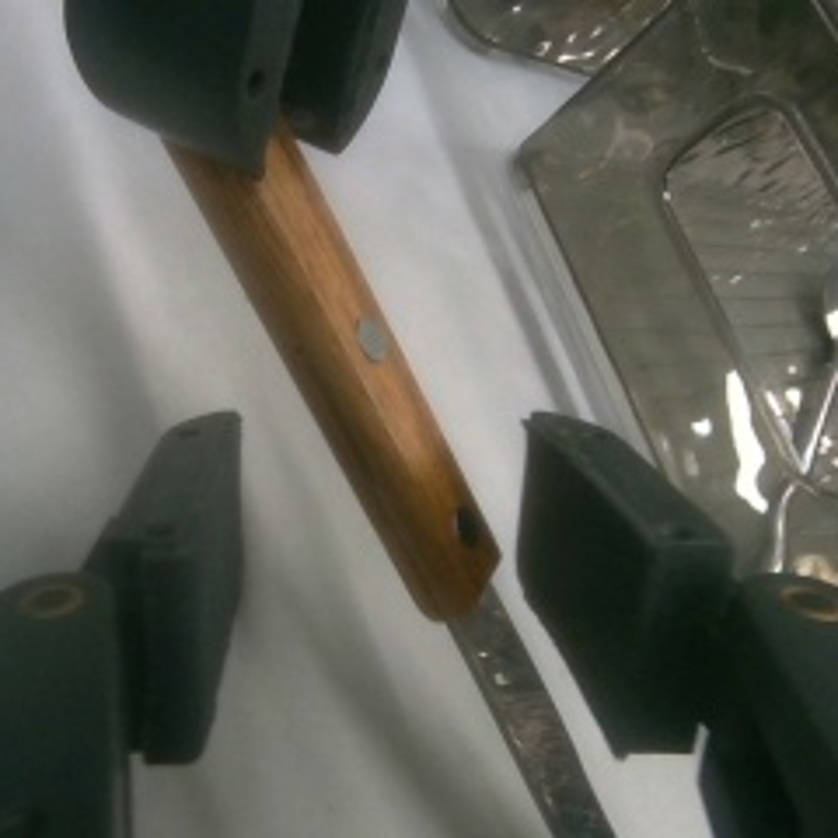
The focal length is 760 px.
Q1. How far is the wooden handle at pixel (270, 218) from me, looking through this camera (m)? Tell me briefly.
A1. Along the camera's viewing axis, the wooden handle at pixel (270, 218) is 0.089 m out.

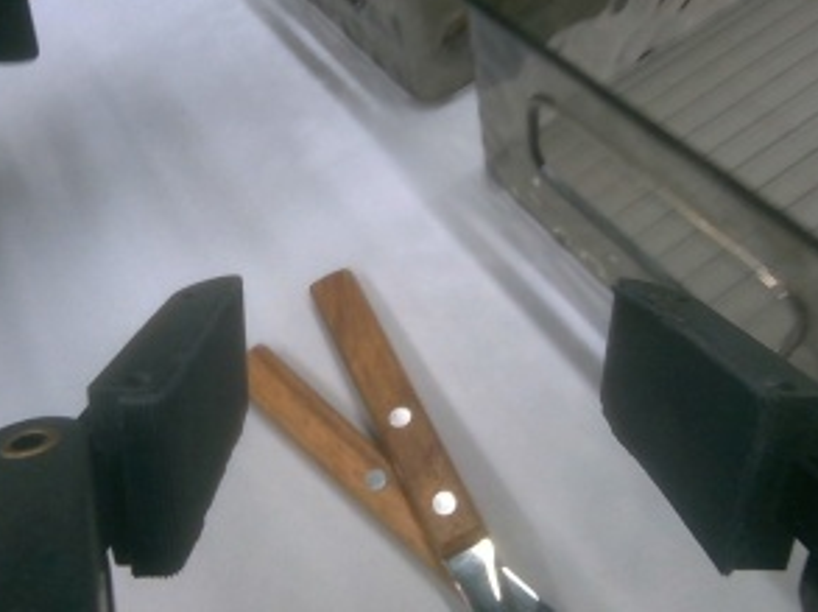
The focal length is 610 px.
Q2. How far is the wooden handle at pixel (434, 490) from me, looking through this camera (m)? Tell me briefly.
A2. Along the camera's viewing axis, the wooden handle at pixel (434, 490) is 0.153 m out.

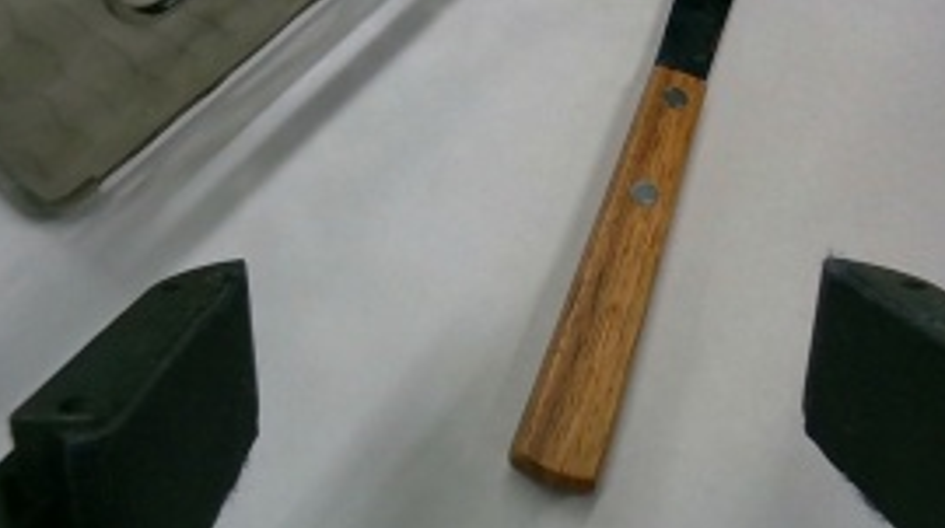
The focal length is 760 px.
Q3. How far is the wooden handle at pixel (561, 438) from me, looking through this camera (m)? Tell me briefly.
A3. Along the camera's viewing axis, the wooden handle at pixel (561, 438) is 0.132 m out.

